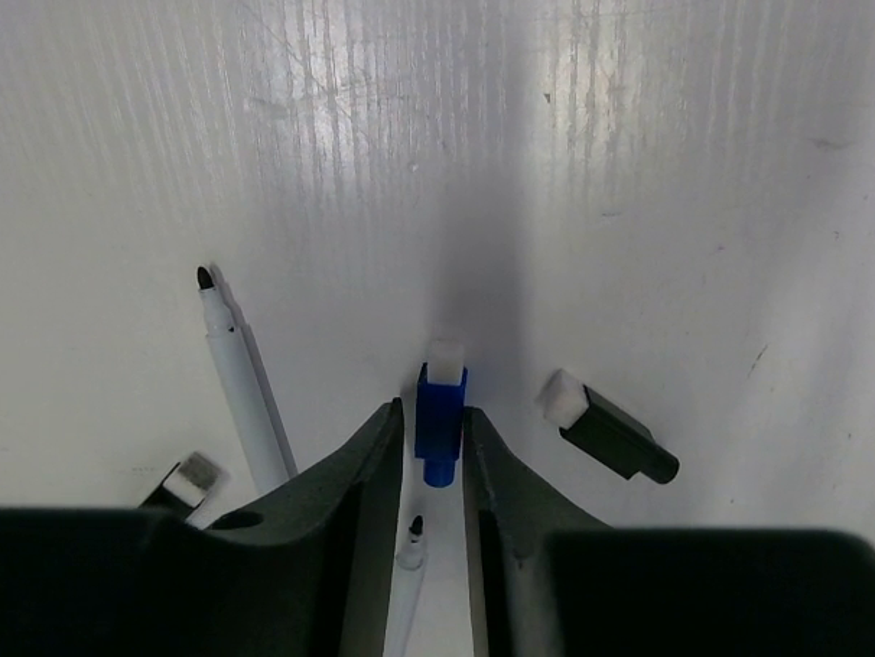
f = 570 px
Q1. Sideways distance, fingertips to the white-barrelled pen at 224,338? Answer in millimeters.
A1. Something like 55 mm to the left.

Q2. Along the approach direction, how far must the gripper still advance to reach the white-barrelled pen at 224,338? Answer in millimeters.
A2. Close to 14 mm.

